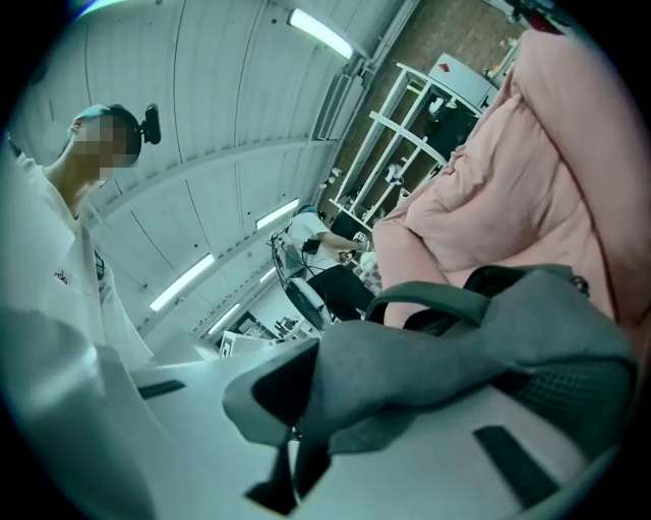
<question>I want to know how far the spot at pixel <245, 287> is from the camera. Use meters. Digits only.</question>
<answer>4.474</answer>
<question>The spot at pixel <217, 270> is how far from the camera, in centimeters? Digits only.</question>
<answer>271.3</answer>
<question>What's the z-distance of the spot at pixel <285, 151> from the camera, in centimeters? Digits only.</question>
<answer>236.5</answer>
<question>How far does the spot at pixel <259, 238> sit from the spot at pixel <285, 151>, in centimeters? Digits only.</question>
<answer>197.2</answer>
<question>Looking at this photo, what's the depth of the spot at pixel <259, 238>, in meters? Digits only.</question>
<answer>3.456</answer>
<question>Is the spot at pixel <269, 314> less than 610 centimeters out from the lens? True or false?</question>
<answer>true</answer>
